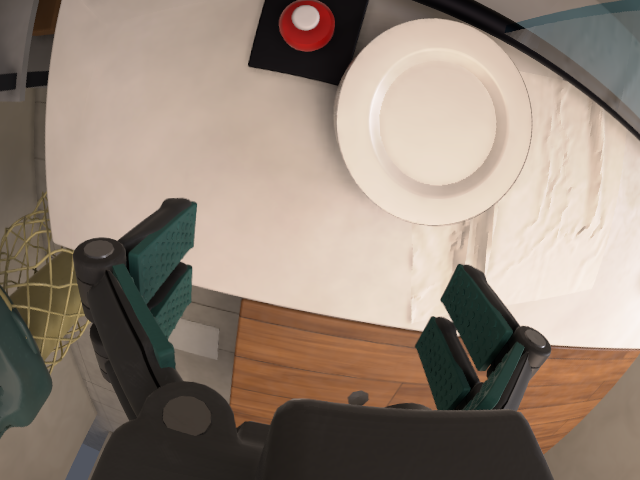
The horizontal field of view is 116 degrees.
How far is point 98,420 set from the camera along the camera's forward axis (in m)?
2.36

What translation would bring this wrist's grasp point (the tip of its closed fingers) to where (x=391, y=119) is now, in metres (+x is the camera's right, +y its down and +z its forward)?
(0.084, -0.162, 0.214)

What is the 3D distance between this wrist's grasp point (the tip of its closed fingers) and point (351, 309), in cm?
45.1

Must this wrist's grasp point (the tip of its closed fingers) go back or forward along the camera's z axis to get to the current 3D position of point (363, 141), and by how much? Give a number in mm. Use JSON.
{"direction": "forward", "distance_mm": 216}

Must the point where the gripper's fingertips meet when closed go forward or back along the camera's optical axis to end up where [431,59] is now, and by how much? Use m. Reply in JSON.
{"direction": "forward", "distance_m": 0.178}

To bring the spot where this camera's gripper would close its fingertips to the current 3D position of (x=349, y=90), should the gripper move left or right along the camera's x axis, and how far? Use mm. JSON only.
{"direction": "right", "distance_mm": 33}

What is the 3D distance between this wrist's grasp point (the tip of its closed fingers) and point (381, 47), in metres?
0.29

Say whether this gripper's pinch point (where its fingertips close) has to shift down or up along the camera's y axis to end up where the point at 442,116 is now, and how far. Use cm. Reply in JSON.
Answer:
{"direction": "up", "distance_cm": 16.9}

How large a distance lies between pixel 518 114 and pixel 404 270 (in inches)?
12.41

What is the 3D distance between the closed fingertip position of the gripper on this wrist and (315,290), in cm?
42.2

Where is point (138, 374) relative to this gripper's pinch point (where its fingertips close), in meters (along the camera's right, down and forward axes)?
(-0.035, 0.007, -0.084)

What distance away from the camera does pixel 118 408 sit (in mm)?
2192

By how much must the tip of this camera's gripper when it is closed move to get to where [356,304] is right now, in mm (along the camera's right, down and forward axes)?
(66, 98, 429)

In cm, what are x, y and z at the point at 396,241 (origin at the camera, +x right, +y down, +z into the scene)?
(12.5, 0.2, 50.9)

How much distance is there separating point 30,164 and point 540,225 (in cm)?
219.6

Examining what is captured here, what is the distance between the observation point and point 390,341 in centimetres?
73.9

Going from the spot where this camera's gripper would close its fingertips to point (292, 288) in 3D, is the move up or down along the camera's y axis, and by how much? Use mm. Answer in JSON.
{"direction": "down", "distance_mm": 66}

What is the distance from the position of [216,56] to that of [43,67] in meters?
1.03

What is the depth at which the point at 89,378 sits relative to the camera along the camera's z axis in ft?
6.63

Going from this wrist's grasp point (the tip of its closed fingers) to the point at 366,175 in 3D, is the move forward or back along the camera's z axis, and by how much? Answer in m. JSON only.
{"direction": "forward", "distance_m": 0.232}
